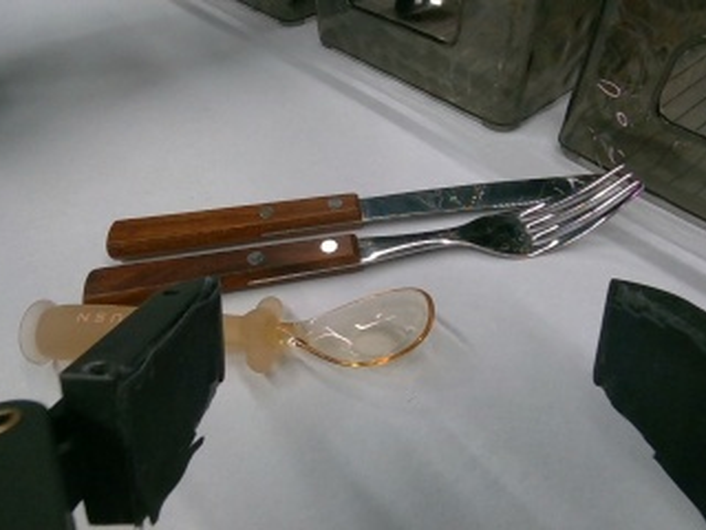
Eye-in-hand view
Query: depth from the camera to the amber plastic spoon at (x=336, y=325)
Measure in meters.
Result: 0.159 m.
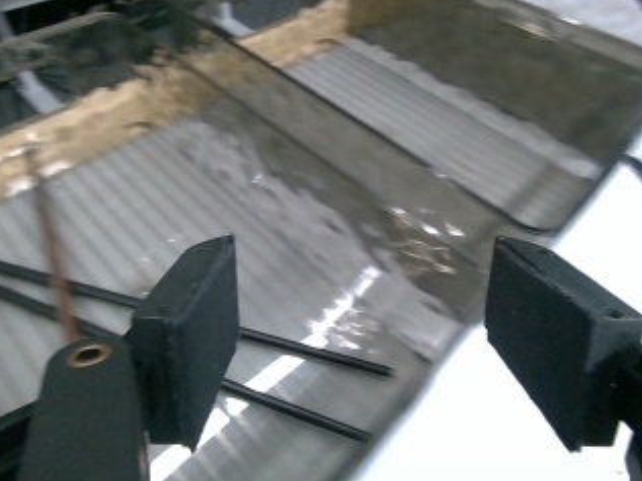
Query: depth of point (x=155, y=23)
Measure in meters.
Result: 0.270 m.
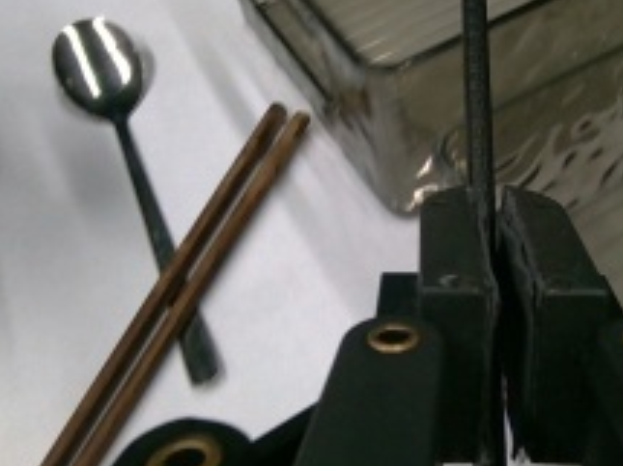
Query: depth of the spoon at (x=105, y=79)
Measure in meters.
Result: 0.283 m.
